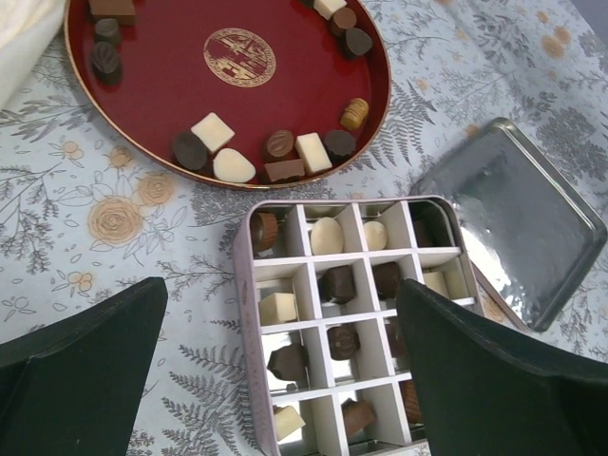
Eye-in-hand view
<question>sideways offset the chocolate seen at [342, 334] vs gripper
I need it in centimetres. Just the number. Use signs: + is right.</question>
<answer>4.4</answer>
<question>Camera-to-red plate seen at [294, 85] range? I need it in centimetres. Just the number.</question>
<answer>40.3</answer>
<question>In the left-right direction, how far is the red plate from the fingers? I need it in centimetres. Just the number. Use signs: + is right.</question>
<answer>0.9</answer>
<question>Give the along-axis distance from the fingertip plane to the chocolate seen at [342, 334]. I need it in centimetres. Just the number.</question>
<answer>5.8</answer>
